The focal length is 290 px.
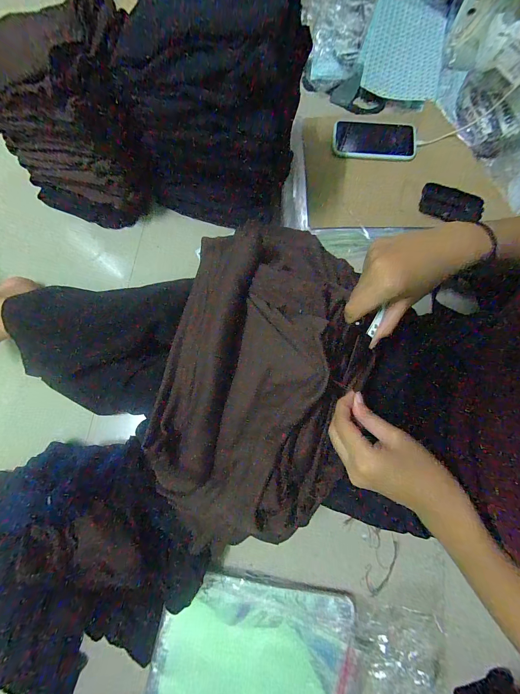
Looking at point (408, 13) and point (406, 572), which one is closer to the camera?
point (406, 572)

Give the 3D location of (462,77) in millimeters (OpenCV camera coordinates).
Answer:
(444, -593, 632)

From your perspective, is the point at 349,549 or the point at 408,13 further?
the point at 408,13

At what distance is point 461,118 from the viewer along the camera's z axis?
0.569 meters

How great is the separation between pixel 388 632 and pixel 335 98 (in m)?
0.980

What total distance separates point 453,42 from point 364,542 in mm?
1017

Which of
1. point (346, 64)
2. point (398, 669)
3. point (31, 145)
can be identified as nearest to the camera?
point (398, 669)

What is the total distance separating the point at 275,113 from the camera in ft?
1.636

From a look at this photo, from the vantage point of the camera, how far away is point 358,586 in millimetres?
432

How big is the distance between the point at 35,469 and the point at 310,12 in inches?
39.96

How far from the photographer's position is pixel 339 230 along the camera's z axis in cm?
56.1

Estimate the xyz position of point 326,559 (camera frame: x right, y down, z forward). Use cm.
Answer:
(10.6, 33.8, 45.7)

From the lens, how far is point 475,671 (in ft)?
1.312

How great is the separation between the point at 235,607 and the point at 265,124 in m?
0.786

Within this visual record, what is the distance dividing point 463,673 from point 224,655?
1.097ft

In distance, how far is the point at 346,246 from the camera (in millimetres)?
560

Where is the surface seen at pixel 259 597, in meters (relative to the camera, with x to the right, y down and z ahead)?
(-0.001, 0.371, 0.426)

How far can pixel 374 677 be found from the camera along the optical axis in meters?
0.392

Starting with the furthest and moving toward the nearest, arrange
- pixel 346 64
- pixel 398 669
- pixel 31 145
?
pixel 346 64 > pixel 31 145 > pixel 398 669

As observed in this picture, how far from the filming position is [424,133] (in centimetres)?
58.5

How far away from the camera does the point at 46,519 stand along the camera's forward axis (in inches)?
15.25

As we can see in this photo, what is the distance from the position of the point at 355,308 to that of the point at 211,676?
53.8 centimetres
